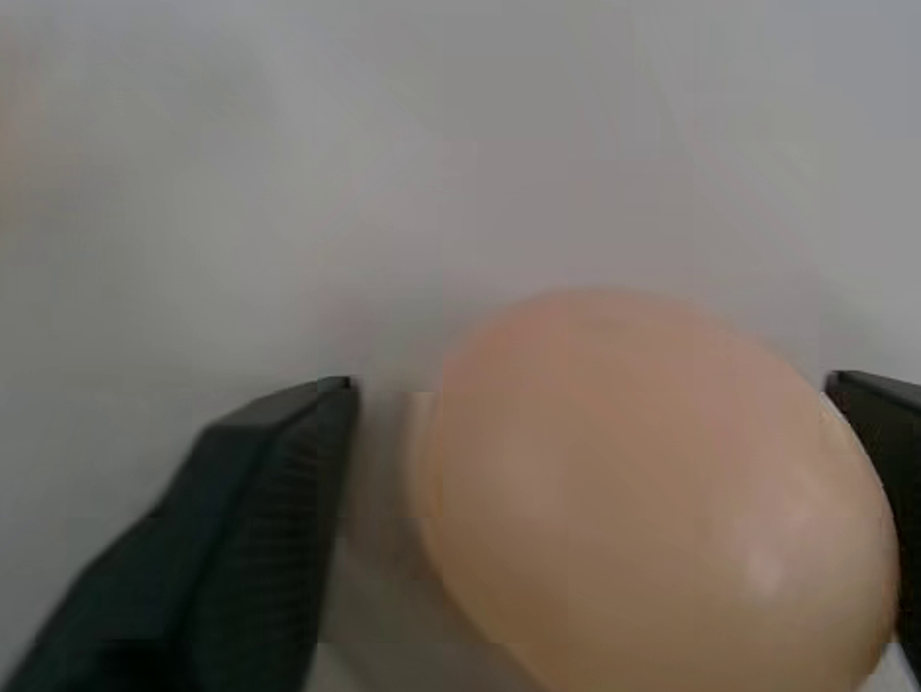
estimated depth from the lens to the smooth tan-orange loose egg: 6.6 centimeters
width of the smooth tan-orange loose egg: 5.0 centimeters
